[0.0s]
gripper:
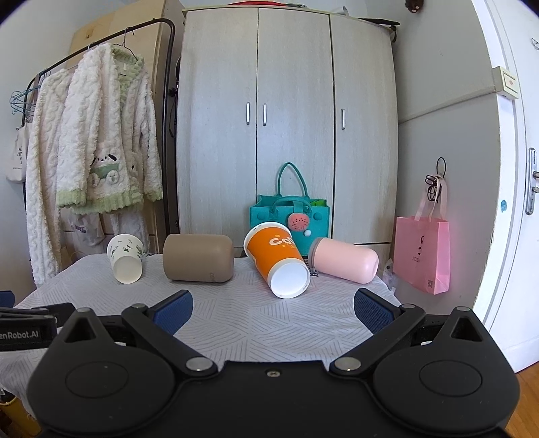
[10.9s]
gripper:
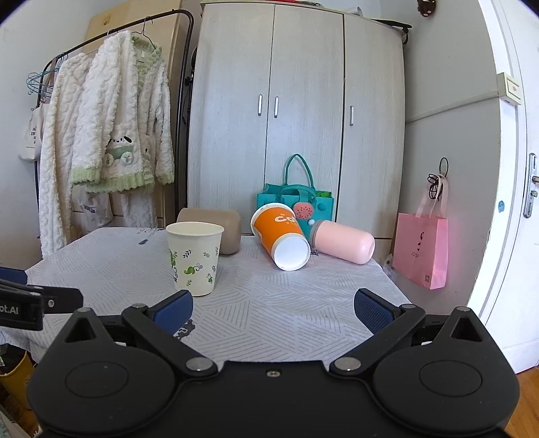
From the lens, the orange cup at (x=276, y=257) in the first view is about 35.3 cm away.
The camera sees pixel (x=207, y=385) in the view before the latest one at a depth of 4.9 cm.
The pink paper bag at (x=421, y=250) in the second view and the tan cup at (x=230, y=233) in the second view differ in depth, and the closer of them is the tan cup.
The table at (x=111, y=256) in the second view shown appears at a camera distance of 37.0 cm.
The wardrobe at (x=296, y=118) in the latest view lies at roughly 104.1 cm from the camera.
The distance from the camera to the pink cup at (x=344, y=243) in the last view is 42.8 cm.
